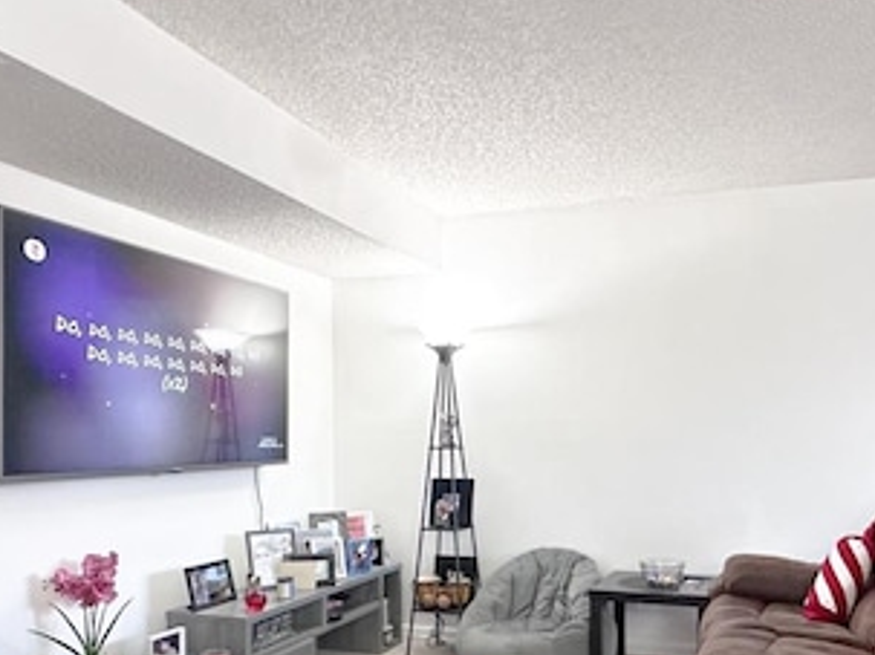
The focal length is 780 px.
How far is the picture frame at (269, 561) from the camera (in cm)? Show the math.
Edge pixels: (268, 528), (268, 589)
Actual span: about 28.5 cm
Span in the image = 589 - 528 = 61 px
Distance = focal length * actual span / span in the image = 780 * 28.5 / 61 = 364.4 cm
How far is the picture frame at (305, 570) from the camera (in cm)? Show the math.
Edge pixels: (277, 573), (334, 573)
Actual span: about 26.3 cm
Span in the image = 334 - 277 = 57 px
Distance = focal length * actual span / span in the image = 780 * 26.3 / 57 = 359.9 cm
